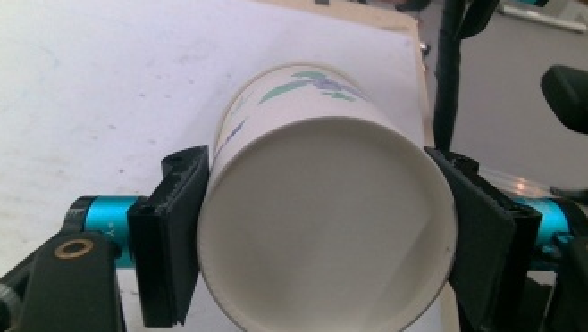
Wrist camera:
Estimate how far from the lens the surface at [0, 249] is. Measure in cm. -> 19.0 centimetres
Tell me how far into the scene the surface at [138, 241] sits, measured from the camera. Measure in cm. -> 7.2 centimetres
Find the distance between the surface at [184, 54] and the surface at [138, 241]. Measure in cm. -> 30.9 centimetres
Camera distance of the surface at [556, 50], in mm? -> 2028 millimetres
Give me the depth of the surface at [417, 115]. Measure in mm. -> 337 millimetres
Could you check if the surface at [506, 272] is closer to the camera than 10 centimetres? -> yep
